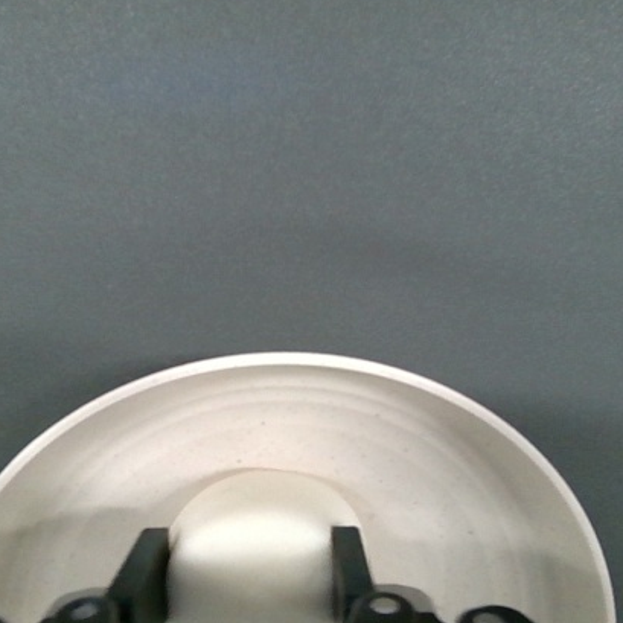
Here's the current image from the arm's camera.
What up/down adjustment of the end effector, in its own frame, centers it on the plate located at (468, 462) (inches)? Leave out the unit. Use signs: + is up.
1.3
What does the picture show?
It shows a black gripper with its fingers on either side of a smooth, pale object at a cream-colored round dish on a gray surface.
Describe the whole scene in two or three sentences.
A round, cream-colored dish sits on a plain gray surface, cut off by the bottom of the photo. A smooth, pale, rounded object is between two black gripper fingers over the dish. The rest of the gray surface is empty.
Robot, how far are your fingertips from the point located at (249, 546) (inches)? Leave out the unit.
1.0
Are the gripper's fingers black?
Yes, the gripper's fingers are black.
